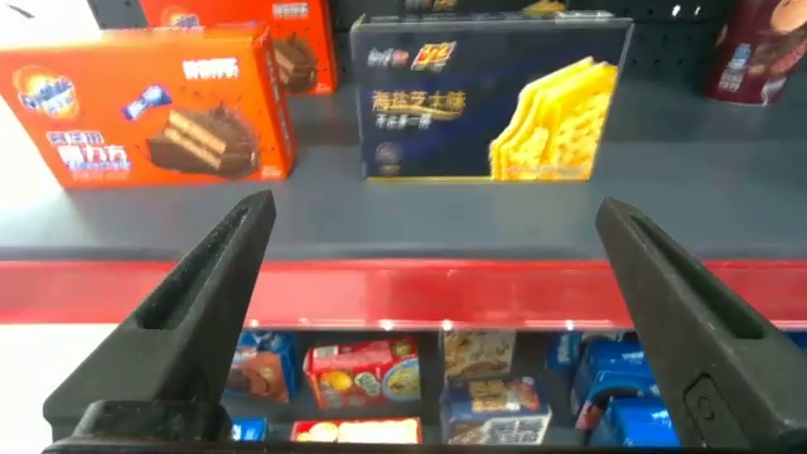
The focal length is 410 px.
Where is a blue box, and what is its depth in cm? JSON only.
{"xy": [497, 411], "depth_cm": 42.3}
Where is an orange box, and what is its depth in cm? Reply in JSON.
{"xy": [149, 106], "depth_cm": 26.5}
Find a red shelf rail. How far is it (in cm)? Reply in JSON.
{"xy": [391, 294], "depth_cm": 23.9}
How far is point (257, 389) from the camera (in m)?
0.591
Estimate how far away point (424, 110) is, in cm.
26.2
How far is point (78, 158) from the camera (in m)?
0.287
